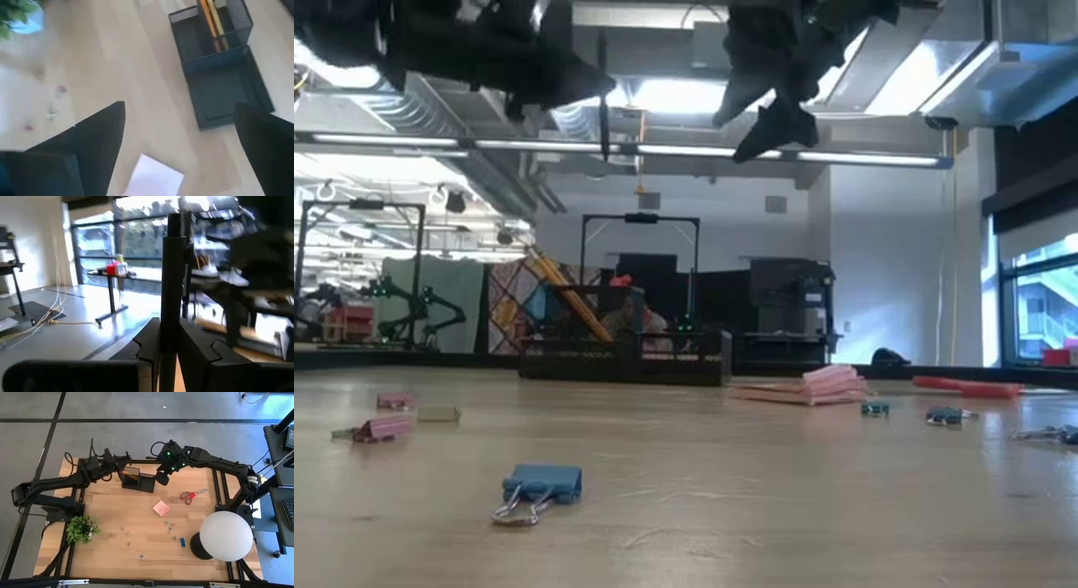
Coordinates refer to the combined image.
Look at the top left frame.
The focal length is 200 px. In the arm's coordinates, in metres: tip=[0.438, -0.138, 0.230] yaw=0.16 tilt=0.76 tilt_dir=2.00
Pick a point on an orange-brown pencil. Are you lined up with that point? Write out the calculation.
Orange-brown pencil: pixel (203, 5)
Going straight down, the gripper lands at: (203, 145)
Gap right in the picture ≈ 0.020 m
Gap up in the picture ≈ 0.186 m
Picture right, in the arm's axes = (cos(yaw), sin(yaw)) = (cos(0.16), sin(0.16)) = (0.987, 0.159)
Picture up, in the arm's axes = (-sin(yaw), cos(yaw)) = (-0.159, 0.987)
Move = gap right * picture right + gap up * picture up = 0.020 * (0.987, 0.159) + 0.186 * (-0.159, 0.987) = (-0.010, 0.187) m
Target = tip + move = (0.438, -0.138) + (-0.010, 0.187) = (0.428, 0.049) m
Distance to move = sqrt((-0.010)^2 + 0.187^2) = 0.187 m
Lined up (within 0.02 m)? 0.187 >= 0.02, so no
